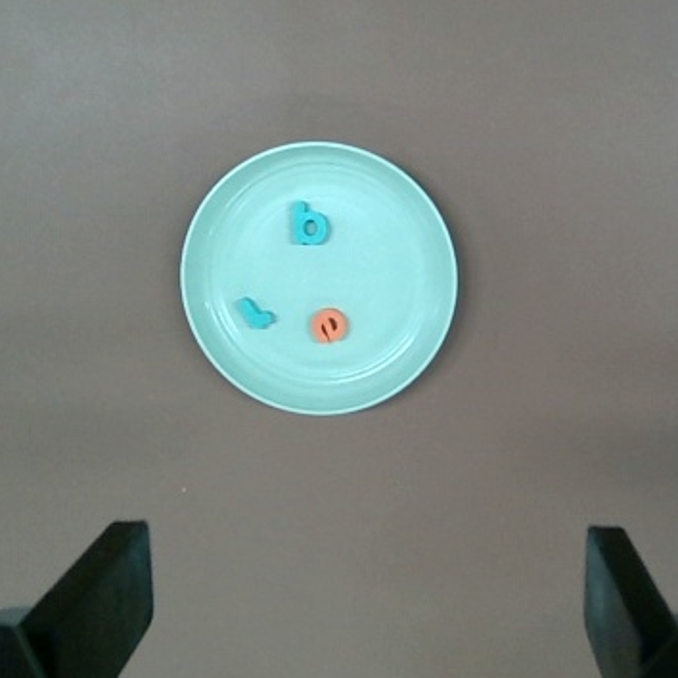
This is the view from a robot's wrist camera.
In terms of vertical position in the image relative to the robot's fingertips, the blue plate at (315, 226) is further up.
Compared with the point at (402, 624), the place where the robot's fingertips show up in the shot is higher.
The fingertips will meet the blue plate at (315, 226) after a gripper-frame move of 7cm to the left, 5cm up and 39cm forward.
